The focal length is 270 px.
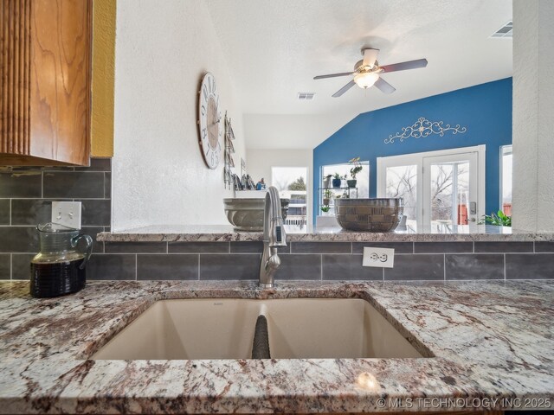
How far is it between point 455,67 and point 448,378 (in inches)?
170

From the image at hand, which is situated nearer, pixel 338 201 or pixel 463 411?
pixel 463 411

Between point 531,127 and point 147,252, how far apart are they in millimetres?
1559

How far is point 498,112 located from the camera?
13.0ft

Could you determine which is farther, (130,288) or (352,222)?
(352,222)

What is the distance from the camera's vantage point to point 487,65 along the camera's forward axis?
3.51m

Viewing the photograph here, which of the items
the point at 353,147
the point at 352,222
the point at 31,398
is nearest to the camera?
the point at 31,398

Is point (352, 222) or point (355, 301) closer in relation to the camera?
point (355, 301)

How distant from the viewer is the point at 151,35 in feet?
4.05

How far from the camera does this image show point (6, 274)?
941 mm

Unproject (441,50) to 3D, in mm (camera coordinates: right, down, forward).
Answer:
(1897, -1816, 3168)

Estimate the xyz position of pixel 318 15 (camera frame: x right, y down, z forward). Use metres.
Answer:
(0.38, -1.75, 2.49)

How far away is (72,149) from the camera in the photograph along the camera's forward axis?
2.72 feet

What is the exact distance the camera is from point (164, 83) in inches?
54.2

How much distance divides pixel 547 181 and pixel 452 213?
3.89 m

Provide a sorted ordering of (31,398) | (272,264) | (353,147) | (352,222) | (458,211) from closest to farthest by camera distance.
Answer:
1. (31,398)
2. (272,264)
3. (352,222)
4. (458,211)
5. (353,147)

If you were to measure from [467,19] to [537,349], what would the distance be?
3.18 meters

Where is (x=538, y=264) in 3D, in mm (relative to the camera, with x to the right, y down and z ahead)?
(967, 209, 1012)

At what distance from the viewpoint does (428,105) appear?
4.65m

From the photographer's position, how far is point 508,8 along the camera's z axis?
2.41m

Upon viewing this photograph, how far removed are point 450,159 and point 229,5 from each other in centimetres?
399

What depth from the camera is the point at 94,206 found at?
0.94 metres

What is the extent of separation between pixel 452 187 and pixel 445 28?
261 centimetres
